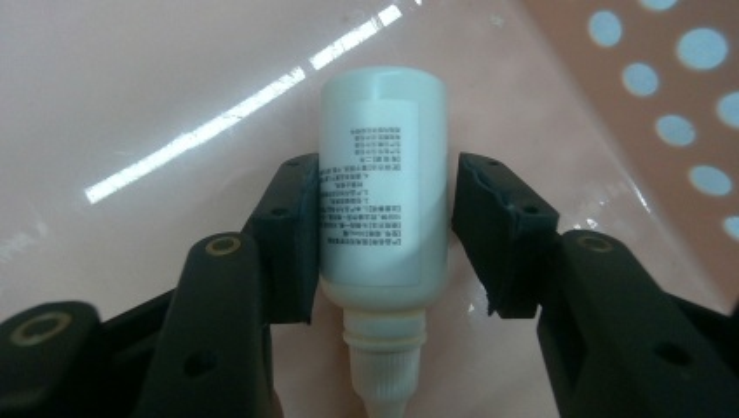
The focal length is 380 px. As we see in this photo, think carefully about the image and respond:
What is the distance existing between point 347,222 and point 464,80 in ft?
0.206

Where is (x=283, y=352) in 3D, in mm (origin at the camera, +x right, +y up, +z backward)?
(-24, -41, -106)

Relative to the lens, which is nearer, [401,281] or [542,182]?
[401,281]

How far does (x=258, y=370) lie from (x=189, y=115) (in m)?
0.085

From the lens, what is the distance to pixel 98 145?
10.4 centimetres

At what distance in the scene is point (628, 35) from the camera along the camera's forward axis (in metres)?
0.088

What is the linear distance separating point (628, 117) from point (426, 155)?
0.067 metres

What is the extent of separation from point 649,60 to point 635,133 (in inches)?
0.87

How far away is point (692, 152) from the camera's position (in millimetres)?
92

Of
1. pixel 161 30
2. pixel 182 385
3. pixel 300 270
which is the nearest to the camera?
pixel 182 385

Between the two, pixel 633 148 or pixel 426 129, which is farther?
pixel 633 148

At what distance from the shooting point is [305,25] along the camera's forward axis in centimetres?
10.8

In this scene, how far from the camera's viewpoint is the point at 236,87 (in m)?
0.107

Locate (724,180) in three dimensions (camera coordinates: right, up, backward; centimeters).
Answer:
(8.5, 0.7, -9.0)

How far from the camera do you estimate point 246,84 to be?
0.350 feet

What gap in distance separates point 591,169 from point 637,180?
14mm

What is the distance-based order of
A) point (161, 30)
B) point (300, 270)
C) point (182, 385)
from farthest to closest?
point (161, 30) > point (300, 270) > point (182, 385)

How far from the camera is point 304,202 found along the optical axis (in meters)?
0.071

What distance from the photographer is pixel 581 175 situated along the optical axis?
0.110 meters

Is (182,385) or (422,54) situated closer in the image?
(182,385)

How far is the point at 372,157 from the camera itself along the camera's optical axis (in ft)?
0.233

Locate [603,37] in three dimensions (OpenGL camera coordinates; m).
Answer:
(0.059, 0.043, -0.094)

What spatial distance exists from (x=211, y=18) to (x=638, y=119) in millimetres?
120
